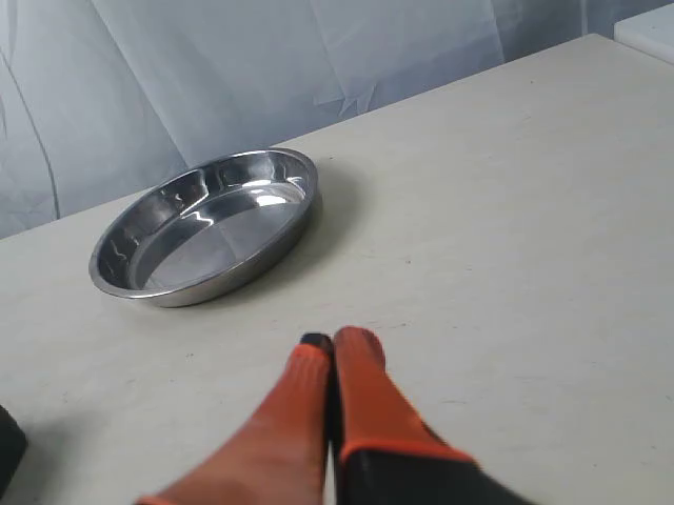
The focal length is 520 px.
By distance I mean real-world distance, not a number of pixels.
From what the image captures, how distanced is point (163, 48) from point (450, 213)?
16.85 inches

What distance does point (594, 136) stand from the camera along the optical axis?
46.6 centimetres

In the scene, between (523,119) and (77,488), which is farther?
(523,119)

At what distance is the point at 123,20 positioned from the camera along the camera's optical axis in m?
0.62

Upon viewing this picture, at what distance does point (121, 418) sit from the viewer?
1.228 ft

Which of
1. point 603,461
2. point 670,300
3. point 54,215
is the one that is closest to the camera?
point 603,461

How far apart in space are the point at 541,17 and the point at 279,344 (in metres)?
0.55

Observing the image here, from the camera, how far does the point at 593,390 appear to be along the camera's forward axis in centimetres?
28.1

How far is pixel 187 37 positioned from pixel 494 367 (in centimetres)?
53.8

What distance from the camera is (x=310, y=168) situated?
50.7 cm

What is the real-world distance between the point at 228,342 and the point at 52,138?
18.70 inches

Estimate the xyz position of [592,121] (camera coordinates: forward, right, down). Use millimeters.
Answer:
(486, 238, -102)

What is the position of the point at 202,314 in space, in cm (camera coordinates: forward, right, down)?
(44.0, -11.3, 7.0)

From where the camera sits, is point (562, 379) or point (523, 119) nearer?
point (562, 379)

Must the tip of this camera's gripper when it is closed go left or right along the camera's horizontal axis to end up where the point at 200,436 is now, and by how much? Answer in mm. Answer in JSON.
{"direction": "left", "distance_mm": 87}

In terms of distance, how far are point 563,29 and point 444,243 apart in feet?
1.44

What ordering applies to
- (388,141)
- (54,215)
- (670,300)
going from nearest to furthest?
(670,300), (388,141), (54,215)

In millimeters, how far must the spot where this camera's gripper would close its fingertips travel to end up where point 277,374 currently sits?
254

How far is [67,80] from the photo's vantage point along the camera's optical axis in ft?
2.17

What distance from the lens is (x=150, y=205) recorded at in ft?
1.89

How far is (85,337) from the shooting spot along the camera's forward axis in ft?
1.53

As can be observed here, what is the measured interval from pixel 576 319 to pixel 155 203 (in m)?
0.44

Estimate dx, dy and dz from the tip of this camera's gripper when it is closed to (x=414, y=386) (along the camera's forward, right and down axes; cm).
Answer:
(19.8, 4.9, 6.3)

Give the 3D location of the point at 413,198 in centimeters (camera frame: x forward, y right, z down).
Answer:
(47.9, 7.2, -3.0)

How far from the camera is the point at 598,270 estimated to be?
344mm

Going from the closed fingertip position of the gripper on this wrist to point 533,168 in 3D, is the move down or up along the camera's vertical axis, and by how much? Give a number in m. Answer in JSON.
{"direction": "up", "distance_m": 0.086}

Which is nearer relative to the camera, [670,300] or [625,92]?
[670,300]
